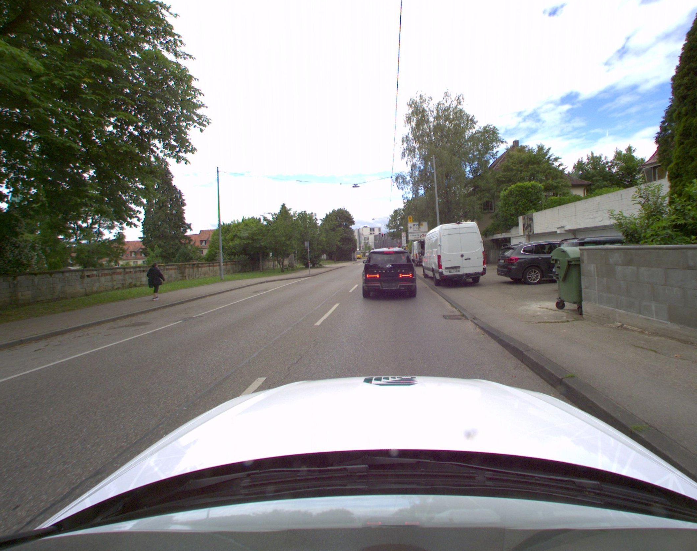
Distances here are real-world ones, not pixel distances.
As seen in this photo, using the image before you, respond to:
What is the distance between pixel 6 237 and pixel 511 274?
19.6 metres

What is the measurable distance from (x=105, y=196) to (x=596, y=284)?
706 inches

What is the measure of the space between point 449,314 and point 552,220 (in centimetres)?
1291

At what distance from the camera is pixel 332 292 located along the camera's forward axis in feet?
42.8

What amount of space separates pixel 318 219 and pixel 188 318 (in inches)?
1317

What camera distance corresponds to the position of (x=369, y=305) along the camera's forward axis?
31.7 feet

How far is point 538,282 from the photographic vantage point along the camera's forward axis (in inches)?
456

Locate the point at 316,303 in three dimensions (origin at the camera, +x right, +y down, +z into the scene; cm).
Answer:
(-94, 85, 1048)

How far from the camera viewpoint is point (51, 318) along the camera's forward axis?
1136cm

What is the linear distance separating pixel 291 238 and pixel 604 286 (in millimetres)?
29124

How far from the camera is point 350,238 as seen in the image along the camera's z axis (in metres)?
68.8

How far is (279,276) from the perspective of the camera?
1103 inches

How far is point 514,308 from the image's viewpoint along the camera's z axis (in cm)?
746

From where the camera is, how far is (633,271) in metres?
4.60

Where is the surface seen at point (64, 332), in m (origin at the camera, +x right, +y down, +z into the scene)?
(-7.21, 1.41, 9.30)

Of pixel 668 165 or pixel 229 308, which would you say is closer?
pixel 668 165

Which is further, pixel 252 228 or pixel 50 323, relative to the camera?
pixel 252 228

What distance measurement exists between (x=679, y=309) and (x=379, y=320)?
5.15 metres

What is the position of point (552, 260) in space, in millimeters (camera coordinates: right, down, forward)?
(4832, -334, 7059)

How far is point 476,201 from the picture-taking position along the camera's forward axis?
3030 cm

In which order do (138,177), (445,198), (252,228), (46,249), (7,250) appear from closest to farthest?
(138,177), (7,250), (46,249), (445,198), (252,228)

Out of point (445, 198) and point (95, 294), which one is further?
point (445, 198)

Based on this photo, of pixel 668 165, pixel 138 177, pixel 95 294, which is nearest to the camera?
pixel 668 165
